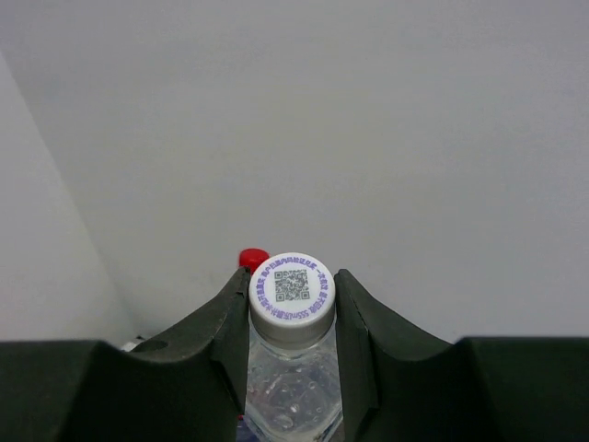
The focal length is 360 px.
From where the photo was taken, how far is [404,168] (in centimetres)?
40.1

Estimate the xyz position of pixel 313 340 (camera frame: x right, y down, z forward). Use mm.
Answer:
(4, 38, 121)

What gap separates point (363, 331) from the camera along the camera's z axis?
0.278 feet

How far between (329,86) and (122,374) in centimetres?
40.1

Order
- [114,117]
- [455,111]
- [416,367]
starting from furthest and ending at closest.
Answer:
[114,117]
[455,111]
[416,367]

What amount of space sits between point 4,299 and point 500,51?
92.5 centimetres

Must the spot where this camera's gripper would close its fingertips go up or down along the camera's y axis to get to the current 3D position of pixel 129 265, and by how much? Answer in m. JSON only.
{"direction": "down", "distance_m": 0.071}

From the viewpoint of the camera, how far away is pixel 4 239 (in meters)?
0.712

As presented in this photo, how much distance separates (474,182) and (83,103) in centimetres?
65.3

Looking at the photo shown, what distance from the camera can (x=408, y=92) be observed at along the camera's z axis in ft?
1.193

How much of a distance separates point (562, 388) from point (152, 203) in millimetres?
711

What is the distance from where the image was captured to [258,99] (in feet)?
1.492

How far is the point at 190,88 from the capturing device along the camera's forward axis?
1.644ft

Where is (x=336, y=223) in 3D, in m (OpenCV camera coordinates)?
(0.046, -0.003, 0.481)

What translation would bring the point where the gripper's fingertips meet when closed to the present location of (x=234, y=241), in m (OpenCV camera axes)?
(-0.108, 0.005, 0.452)

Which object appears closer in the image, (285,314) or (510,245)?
(285,314)

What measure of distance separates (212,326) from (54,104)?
0.795 m

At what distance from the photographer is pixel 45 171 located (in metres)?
0.763

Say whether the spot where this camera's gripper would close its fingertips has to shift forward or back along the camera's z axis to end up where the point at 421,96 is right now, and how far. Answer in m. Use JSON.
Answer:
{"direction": "forward", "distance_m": 0.210}

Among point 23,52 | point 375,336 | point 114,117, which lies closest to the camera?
point 375,336

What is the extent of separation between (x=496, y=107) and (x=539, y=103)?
3.4 cm

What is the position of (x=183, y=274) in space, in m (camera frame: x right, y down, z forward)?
(-0.236, 0.099, 0.727)

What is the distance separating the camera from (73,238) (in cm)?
82.7

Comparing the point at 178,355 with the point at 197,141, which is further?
the point at 197,141

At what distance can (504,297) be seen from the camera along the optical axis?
0.410 metres

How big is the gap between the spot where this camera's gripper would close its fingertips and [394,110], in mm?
288

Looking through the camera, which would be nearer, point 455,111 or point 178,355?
point 178,355
